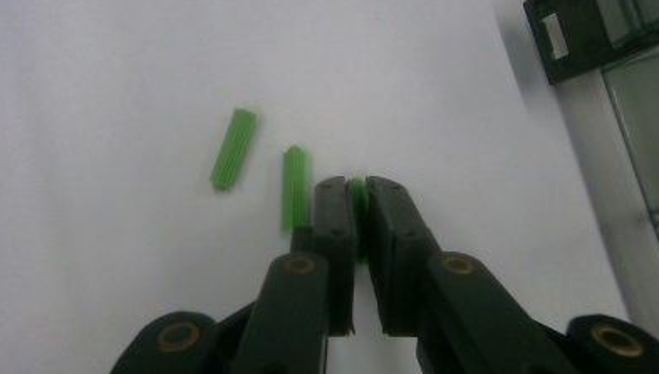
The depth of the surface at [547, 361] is 0.045 m.
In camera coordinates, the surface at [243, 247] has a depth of 0.112 m.
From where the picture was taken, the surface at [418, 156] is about 0.113 m away.
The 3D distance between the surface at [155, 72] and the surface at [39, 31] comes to 0.041 m.
